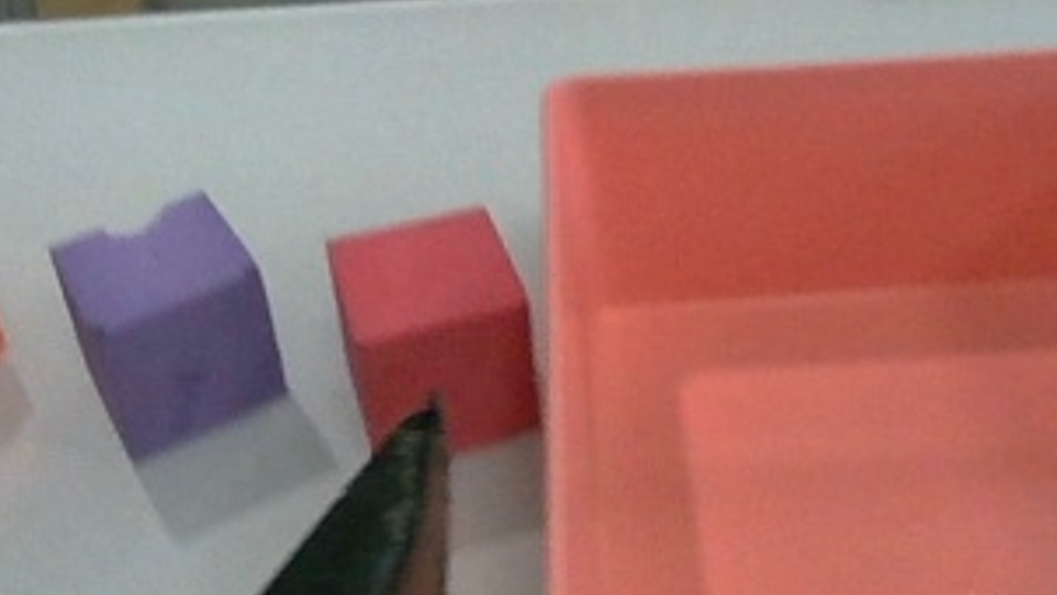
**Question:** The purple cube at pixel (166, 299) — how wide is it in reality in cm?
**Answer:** 6.3

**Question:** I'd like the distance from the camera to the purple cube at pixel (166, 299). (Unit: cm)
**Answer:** 46.6

